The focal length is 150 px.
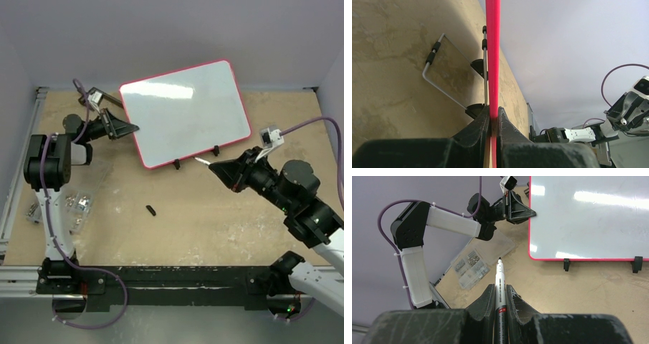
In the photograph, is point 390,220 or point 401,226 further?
point 390,220

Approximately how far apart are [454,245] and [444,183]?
30.1 cm

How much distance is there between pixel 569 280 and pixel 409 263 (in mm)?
446

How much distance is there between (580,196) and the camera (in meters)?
0.404

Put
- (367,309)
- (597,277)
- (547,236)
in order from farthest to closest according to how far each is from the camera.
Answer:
(367,309) → (547,236) → (597,277)

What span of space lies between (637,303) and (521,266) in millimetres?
322

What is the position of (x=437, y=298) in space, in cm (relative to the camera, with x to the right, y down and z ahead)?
(-30.1, 16.6, 69.3)

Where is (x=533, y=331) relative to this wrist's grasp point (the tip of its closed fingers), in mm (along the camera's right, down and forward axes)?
(9, -9, -112)

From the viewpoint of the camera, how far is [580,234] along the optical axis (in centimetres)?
39.8

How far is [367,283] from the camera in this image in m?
0.624

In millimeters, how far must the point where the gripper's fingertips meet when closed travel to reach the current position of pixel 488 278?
453

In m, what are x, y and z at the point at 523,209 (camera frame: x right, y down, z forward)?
(0.065, -0.166, 0.480)

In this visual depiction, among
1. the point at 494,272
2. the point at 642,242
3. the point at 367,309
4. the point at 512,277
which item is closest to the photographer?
the point at 642,242

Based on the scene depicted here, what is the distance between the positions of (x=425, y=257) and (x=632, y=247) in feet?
2.587

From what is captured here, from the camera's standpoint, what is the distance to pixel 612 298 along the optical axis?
353 millimetres

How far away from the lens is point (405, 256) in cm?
40.2

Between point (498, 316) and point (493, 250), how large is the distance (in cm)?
56.0

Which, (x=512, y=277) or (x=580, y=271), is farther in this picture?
(x=512, y=277)

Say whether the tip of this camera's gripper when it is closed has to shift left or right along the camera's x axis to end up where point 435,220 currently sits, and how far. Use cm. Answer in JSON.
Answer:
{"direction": "left", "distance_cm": 18.8}

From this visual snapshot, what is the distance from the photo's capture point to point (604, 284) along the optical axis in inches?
14.87

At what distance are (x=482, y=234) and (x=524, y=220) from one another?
153mm

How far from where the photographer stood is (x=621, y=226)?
0.355m

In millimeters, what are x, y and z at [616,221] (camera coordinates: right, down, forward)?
(273, -96, 361)

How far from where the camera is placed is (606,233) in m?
0.368

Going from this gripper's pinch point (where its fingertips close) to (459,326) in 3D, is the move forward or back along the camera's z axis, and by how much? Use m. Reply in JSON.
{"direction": "back", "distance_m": 0.113}

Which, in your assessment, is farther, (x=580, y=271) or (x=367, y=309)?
(x=367, y=309)

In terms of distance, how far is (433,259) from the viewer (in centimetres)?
77.3
